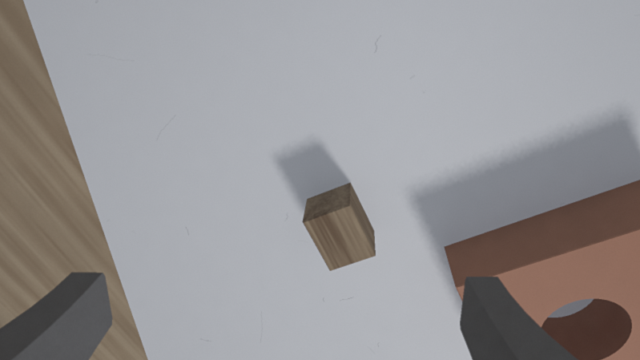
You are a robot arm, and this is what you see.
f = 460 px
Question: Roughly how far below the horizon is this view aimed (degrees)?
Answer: 62

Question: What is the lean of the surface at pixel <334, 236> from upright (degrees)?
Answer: 90

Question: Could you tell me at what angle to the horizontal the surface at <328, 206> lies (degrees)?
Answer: 90

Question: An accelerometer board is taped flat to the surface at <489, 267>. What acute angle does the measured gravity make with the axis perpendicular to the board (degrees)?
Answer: 90

